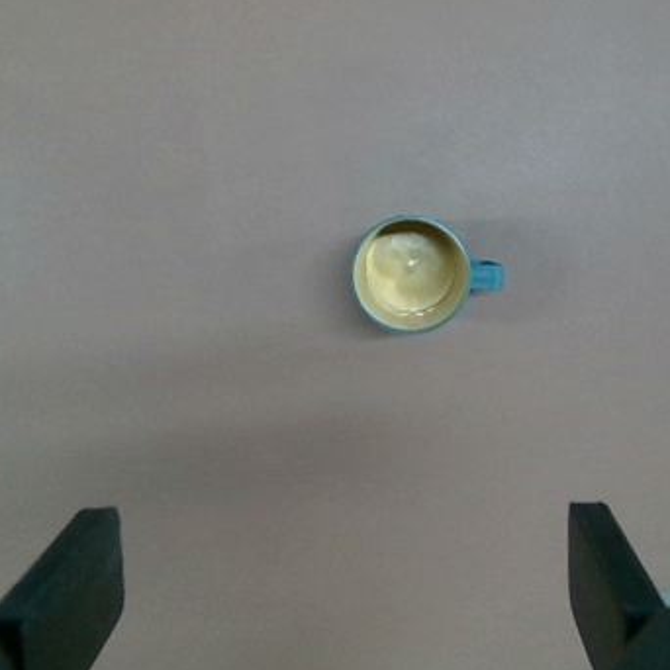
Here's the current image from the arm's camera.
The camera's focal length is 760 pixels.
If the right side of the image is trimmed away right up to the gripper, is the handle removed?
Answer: yes
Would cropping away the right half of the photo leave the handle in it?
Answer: no
